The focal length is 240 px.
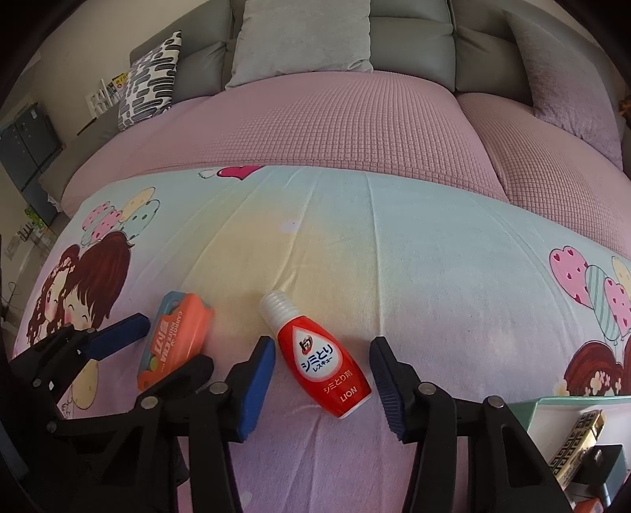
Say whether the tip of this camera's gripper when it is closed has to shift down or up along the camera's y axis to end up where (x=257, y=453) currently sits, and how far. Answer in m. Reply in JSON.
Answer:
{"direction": "down", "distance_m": 0.054}

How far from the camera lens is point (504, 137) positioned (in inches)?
10.18

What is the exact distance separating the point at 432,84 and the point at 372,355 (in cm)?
65.4

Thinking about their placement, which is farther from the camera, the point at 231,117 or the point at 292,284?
the point at 231,117

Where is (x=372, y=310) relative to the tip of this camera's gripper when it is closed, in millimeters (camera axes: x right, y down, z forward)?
(27, -19, 1)

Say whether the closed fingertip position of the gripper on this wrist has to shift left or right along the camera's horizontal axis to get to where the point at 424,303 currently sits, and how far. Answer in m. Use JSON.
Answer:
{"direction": "right", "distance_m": 0.058}

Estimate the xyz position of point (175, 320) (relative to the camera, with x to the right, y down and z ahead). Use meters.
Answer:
(-0.085, 0.024, 0.124)

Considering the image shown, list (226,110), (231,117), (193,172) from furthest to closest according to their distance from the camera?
(226,110) > (231,117) > (193,172)

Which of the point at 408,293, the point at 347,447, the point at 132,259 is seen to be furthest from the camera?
the point at 132,259

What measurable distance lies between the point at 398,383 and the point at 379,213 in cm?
12.1

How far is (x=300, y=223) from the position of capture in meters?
0.169

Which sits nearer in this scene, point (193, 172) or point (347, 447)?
point (347, 447)

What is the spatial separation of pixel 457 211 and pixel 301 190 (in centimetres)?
12.5

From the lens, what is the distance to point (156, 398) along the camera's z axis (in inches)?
2.57

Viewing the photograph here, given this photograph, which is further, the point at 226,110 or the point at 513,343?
the point at 226,110

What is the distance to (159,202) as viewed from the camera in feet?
0.722

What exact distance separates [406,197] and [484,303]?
0.098 m

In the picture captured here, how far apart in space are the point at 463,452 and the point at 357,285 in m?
0.113

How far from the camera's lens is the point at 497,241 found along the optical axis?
14.0cm

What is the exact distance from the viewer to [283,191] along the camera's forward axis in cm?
19.2

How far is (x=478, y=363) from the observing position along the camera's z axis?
0.104m

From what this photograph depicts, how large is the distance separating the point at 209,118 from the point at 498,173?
504 millimetres

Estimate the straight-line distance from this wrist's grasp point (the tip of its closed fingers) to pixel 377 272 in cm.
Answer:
5.4

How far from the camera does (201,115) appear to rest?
39.2cm

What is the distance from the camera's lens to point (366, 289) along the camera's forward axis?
0.448 feet

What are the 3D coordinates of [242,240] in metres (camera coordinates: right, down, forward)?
(-0.056, -0.028, 0.168)

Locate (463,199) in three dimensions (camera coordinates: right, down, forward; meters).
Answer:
(0.118, -0.065, 0.167)
